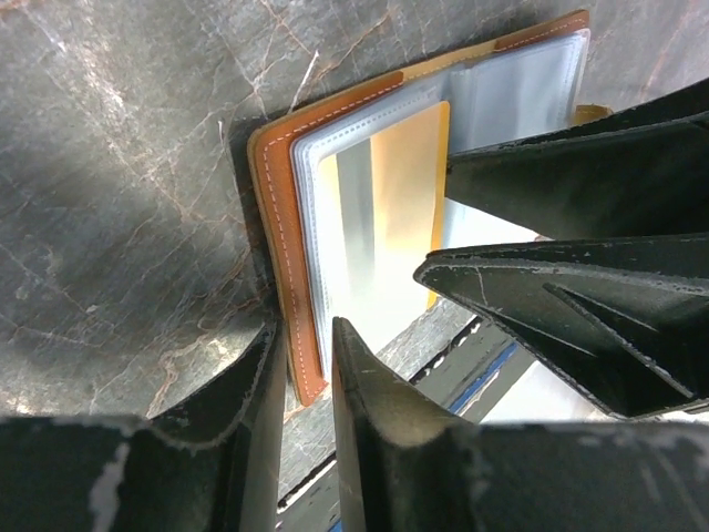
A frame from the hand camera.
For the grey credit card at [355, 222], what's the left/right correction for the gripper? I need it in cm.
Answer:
right by 1.5
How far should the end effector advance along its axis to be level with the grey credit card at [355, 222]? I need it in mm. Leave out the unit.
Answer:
22
